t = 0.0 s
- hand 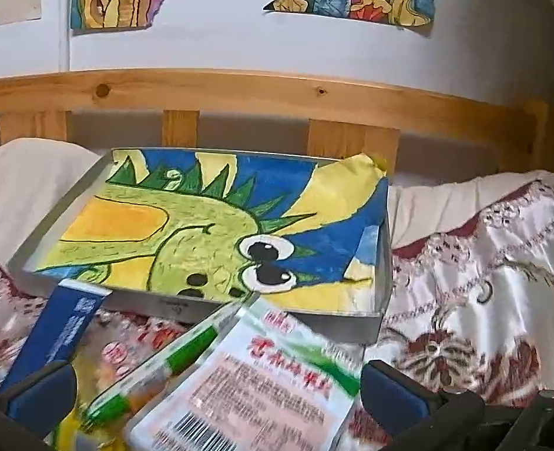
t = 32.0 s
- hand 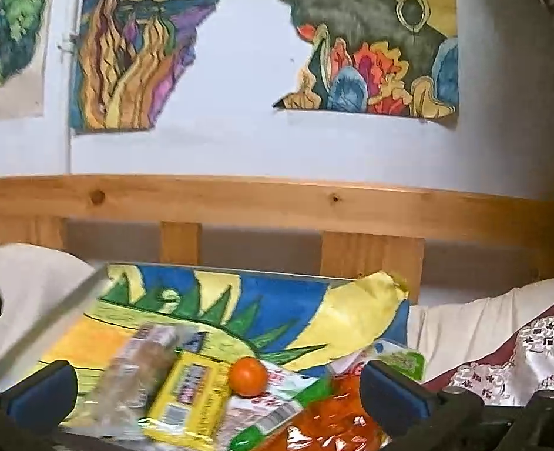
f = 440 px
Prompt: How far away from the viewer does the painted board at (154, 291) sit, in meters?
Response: 0.493

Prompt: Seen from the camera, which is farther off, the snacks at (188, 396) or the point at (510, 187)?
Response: point at (510, 187)

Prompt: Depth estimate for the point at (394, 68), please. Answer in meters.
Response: 0.524

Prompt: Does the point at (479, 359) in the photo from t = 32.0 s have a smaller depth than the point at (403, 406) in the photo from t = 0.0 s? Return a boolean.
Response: False

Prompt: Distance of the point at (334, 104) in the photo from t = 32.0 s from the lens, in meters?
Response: 0.537

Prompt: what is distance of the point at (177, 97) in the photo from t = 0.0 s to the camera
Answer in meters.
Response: 0.537

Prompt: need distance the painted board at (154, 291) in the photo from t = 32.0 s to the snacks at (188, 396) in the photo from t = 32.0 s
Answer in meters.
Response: 0.204

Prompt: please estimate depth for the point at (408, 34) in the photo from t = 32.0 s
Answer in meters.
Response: 0.512

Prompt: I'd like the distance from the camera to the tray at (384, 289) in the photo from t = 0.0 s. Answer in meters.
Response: 0.357

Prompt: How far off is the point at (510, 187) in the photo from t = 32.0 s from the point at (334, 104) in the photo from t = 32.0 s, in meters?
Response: 0.255

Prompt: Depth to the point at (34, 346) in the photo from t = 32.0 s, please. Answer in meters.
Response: 0.387

